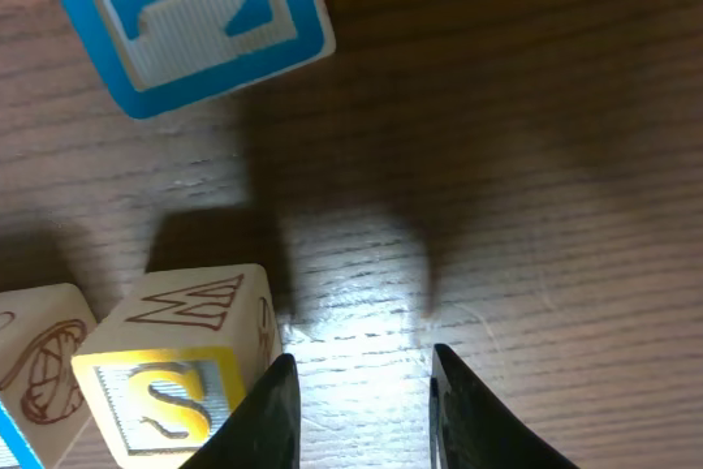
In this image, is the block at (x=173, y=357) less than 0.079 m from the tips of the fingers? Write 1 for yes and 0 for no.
1
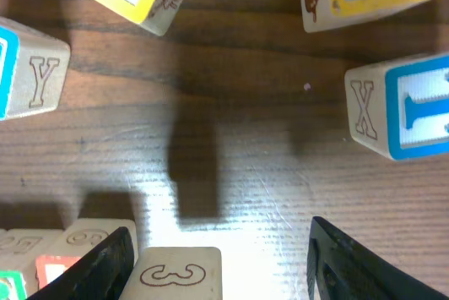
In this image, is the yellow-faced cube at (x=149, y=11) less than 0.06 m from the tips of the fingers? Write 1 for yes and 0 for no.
0
